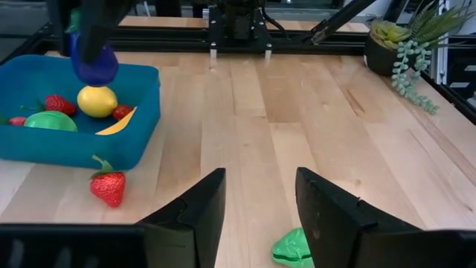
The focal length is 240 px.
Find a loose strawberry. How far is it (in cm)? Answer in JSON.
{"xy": [108, 187], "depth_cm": 22.8}
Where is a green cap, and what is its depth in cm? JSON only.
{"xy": [75, 20], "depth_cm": 19.1}
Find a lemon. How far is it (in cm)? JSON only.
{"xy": [97, 102], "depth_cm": 29.8}
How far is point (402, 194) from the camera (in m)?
0.27
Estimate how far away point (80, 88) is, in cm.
32.2
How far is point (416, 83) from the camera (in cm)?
42.3
